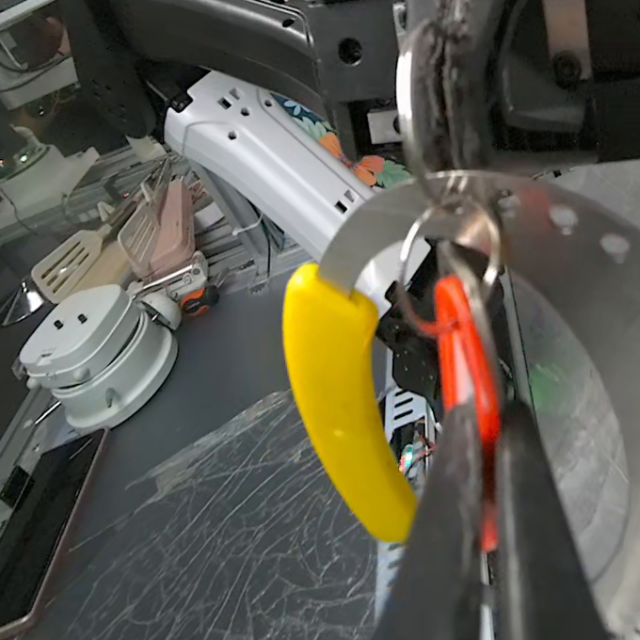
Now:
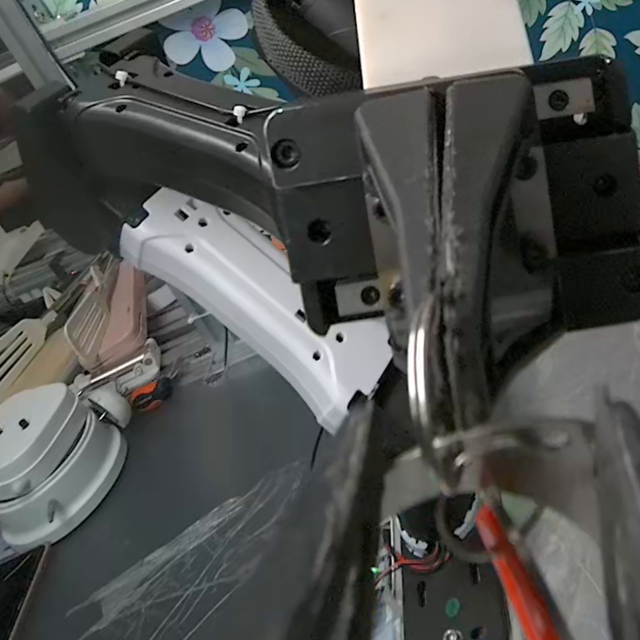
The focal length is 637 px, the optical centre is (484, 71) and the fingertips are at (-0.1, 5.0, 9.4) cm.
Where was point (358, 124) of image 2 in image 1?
out of view
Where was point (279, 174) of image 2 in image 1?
out of view
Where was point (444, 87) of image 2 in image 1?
out of view
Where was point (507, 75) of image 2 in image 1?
out of view
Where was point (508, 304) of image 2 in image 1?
[533, 109]
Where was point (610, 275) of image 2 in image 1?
out of view
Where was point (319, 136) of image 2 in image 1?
out of view
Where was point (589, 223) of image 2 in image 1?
[629, 52]
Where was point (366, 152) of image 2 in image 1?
out of view
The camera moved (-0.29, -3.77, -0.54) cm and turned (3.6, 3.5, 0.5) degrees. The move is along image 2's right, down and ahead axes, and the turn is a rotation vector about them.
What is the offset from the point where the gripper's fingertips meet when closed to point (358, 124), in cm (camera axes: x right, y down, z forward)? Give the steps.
Match in image 1: out of view, so can't triangulate
Depth by eye: about 15.8 cm
Right of the camera = (x - centre x) * depth / focal length = (358 - 484) * 15.8 / 637 = -3.1 cm
Down from the camera = (y - centre y) * depth / focal length = (124 - 71) * 15.8 / 637 = 1.3 cm
From the fingertips = (right, down, depth) - fingertips = (-3.1, 1.3, 15.8) - (-0.1, 5.0, 9.4) = (-3.0, -3.7, 6.4) cm
If I closed now, would that point be between the fingertips? no
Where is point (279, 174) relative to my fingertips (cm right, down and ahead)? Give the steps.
Match in image 1: out of view, so can't triangulate
Depth by eye: about 17.4 cm
Right of the camera: about -5.7 cm
Down from the camera: about 2.7 cm
From the fingertips = (right, down, depth) - fingertips = (-5.7, 2.7, 17.4) - (-0.1, 5.0, 9.4) = (-5.6, -2.3, 8.0) cm
If I closed now, would that point be between the fingertips? no
